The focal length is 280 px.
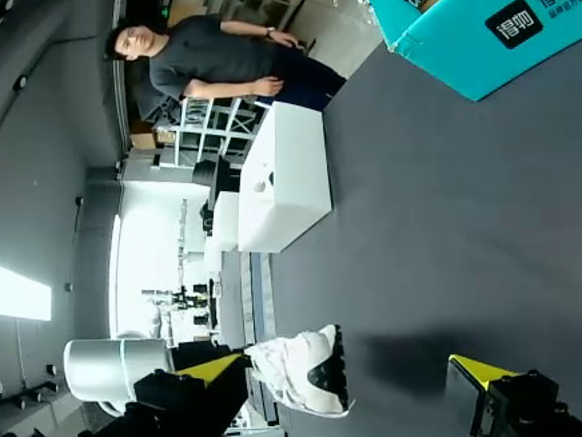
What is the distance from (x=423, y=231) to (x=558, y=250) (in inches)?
8.08

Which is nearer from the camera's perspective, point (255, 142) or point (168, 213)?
point (255, 142)

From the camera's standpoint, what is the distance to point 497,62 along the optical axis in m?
0.22

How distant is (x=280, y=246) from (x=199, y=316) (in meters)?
3.71

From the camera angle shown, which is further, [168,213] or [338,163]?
[168,213]

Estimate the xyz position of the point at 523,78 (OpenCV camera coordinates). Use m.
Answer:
(0.268, -0.191, 0.224)

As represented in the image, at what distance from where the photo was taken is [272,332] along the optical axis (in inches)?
39.01

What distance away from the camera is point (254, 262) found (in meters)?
1.40

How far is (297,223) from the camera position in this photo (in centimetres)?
70.5

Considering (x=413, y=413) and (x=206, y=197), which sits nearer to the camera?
(x=413, y=413)

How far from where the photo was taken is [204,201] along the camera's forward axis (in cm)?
505.1

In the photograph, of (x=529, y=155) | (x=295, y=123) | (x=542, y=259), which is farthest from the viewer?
(x=295, y=123)

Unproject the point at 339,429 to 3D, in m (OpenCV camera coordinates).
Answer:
(0.094, 0.498, 0.522)

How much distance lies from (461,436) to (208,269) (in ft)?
9.15

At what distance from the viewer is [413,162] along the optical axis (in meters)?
0.41

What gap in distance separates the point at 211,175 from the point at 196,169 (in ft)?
1.03

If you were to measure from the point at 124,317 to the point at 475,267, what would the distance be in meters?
5.14

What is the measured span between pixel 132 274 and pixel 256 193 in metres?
4.44

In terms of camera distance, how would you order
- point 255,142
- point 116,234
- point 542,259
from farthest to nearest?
point 116,234 → point 255,142 → point 542,259

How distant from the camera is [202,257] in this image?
399.9cm

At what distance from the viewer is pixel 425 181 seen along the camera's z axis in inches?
15.06

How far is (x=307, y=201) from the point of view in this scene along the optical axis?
621 mm

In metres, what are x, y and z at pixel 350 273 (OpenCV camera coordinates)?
(0.119, 0.110, 0.547)
